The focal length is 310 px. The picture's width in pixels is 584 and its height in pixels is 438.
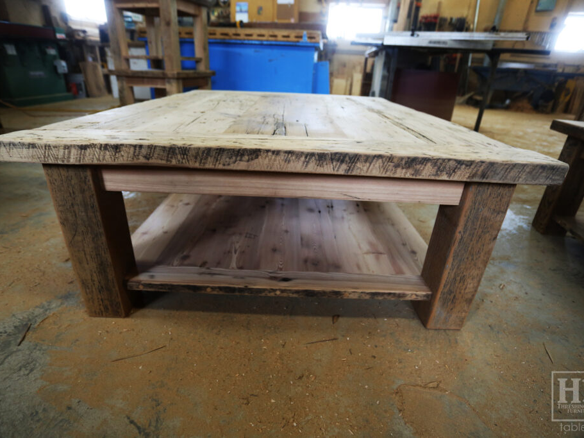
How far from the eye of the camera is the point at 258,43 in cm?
372

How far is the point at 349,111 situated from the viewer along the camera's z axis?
1.53 m

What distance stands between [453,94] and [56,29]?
23.3 feet

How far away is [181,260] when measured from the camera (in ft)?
3.77

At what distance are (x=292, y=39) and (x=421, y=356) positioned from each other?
143 inches

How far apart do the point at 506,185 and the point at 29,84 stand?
7138 millimetres

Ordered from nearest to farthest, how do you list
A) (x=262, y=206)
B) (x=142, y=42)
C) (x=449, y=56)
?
(x=262, y=206)
(x=142, y=42)
(x=449, y=56)

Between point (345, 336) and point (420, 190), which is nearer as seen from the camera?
point (420, 190)

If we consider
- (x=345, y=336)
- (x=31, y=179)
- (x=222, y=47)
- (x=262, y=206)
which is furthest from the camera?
(x=222, y=47)

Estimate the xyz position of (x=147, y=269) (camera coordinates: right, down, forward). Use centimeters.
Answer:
(-49, 17, 107)

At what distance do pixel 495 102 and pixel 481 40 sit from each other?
6.35 metres

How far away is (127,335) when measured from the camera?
3.38 ft

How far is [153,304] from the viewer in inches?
46.3

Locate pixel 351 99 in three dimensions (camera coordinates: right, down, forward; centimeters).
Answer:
(41, -82, 215)

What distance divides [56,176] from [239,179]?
0.50m

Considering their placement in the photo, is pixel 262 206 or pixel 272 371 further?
pixel 262 206

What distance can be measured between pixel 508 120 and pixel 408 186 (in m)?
6.96

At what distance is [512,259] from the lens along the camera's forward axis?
5.27ft

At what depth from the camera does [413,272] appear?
3.69ft

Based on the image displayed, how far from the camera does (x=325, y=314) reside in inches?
46.3

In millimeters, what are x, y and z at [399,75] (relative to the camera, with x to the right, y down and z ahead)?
(1388, -1853, 4090)

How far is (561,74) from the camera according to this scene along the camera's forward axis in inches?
257

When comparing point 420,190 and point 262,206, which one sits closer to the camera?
point 420,190
